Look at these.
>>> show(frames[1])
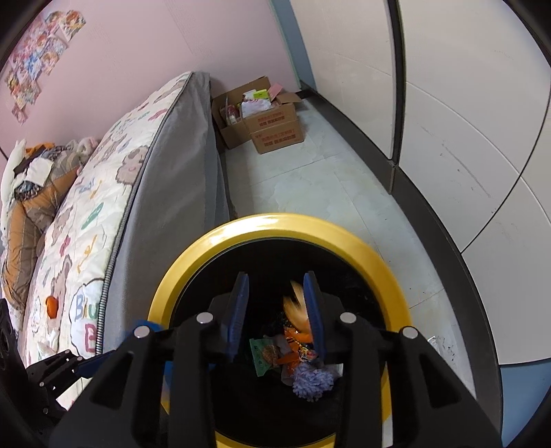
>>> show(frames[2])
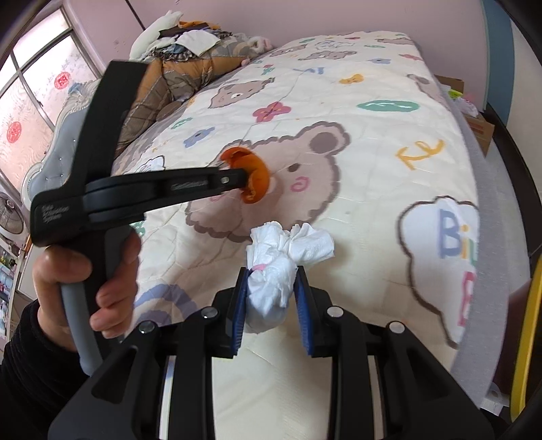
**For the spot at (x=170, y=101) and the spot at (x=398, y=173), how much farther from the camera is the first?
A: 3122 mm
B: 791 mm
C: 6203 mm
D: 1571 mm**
B

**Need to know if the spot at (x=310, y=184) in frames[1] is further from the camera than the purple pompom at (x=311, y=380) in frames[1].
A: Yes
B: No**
A

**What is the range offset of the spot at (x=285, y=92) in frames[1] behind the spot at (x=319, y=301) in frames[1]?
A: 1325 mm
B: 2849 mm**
A

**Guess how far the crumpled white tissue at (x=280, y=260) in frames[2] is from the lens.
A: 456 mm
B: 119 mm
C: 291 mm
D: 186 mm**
B

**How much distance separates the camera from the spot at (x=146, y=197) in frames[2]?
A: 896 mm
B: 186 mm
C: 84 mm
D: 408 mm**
C

